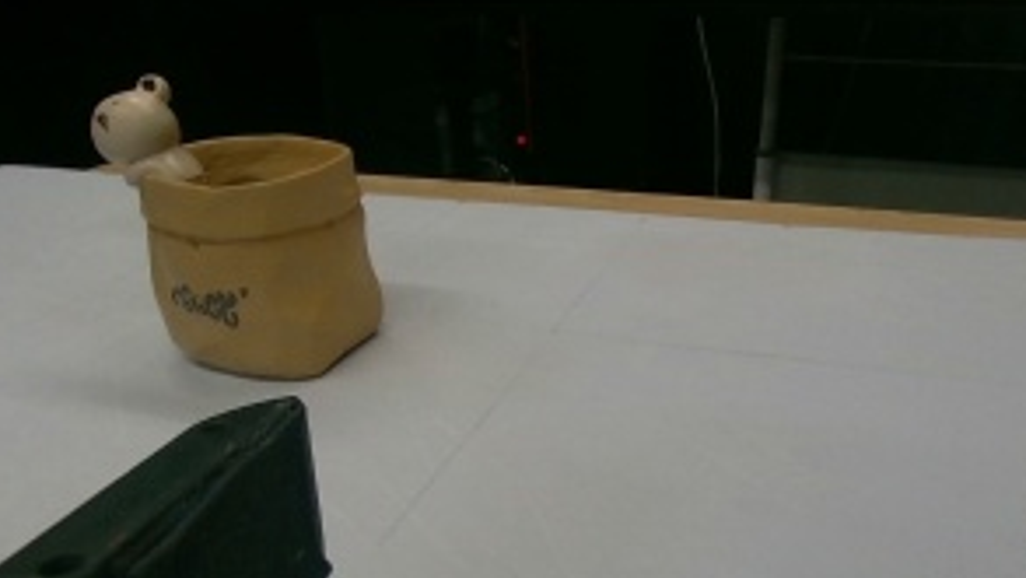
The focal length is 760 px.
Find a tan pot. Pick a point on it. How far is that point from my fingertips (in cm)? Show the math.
Where the fingertips would meet: at (674, 450), depth ≈ 11.2 cm
Tan pot: at (257, 246), depth ≈ 26.5 cm
Ahead = object depth - fingertip depth = 26.5 - 11.2 = 15.3 cm
Right of the fingertips ≈ -13.4 cm
Down from the fingertips ≈ -6.2 cm
Distance = sqrt(ahead^2 + right^2 + down^2) = sqrt(15.3^2 + (-13.4)^2 + (-6.2)^2) = 21.3 cm
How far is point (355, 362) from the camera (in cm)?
30.7
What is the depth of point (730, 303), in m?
0.344
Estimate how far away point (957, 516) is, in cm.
22.1
